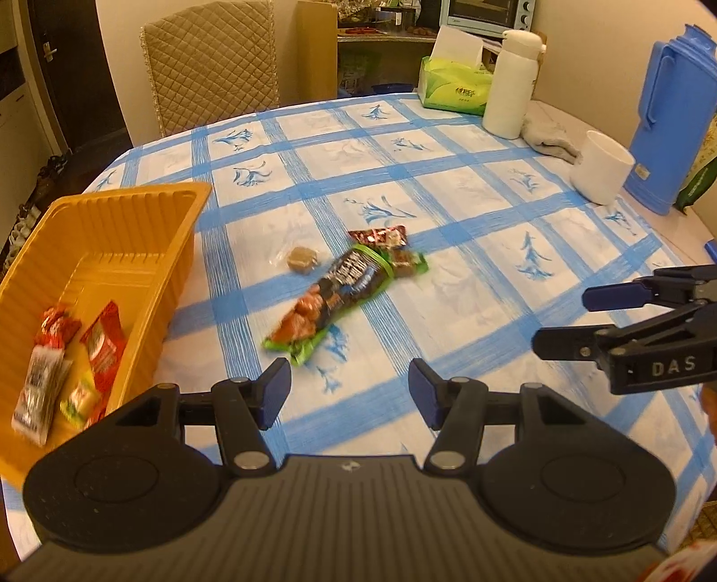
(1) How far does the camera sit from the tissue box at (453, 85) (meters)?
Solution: 0.471 meters
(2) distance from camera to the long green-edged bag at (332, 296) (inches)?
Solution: 9.3 inches
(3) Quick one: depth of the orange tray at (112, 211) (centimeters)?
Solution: 25.6 centimeters
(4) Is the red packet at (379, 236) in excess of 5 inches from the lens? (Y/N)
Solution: Y
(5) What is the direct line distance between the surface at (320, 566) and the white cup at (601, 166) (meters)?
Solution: 0.483 meters
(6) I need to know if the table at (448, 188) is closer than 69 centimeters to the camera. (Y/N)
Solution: Y
